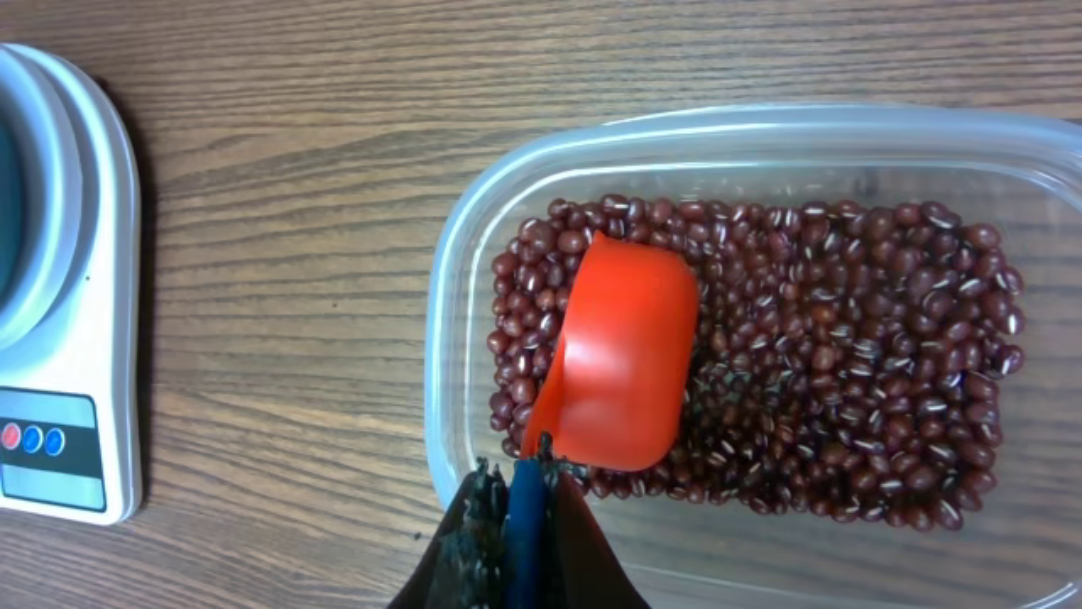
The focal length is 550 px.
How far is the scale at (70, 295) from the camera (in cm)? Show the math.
Actual span ≈ 20.9 cm
Opposite edges: (71, 65), (71, 518)
Span in pixels = 518 - 65 = 453 px
Depth = focal length × actual span / span in pixels = 550 × 20.9 / 453 = 25.4 cm
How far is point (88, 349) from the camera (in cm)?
24.1
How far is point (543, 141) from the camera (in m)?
0.131
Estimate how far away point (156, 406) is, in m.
0.259
